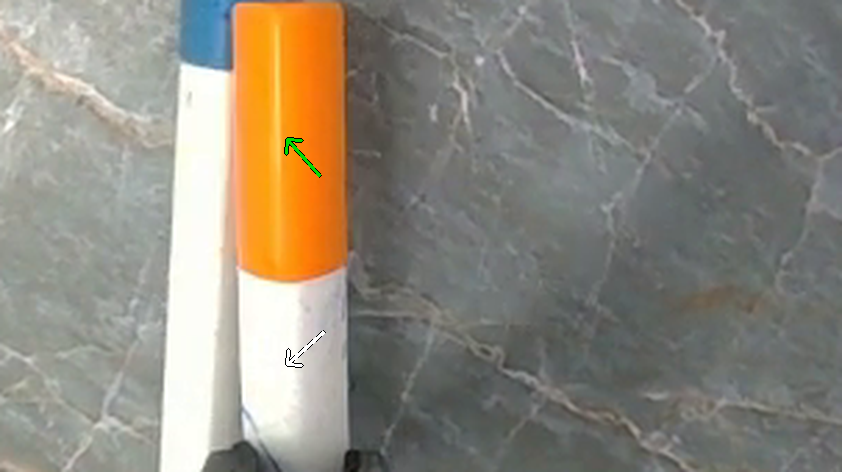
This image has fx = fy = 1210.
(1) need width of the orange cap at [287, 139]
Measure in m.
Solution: about 0.012 metres
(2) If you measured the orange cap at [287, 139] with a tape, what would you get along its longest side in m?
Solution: about 0.030 metres
